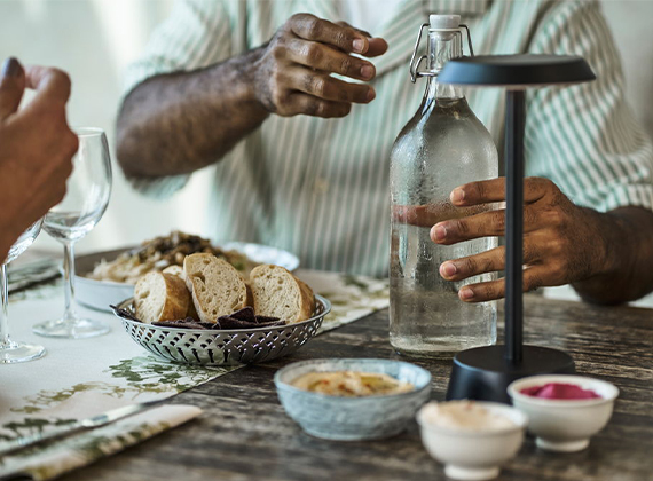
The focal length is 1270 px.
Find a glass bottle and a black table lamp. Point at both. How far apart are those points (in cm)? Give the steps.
Glass bottle: at (429, 203), depth ≈ 119.3 cm
Black table lamp: at (513, 354), depth ≈ 105.8 cm
Difference in the image plane ≈ 14.3 cm
Depth difference = 119.3 - 105.8 = 13.5 cm
Distance = √(difference in the image plane² + depth difference²) = √(14.3² + 13.5²) = 19.7 cm
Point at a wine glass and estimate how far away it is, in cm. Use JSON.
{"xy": [78, 226], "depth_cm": 132.9}
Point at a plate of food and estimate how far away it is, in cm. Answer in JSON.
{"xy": [160, 257], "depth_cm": 145.3}
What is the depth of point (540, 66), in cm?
98.2
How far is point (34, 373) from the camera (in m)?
1.180
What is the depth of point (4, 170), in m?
1.040
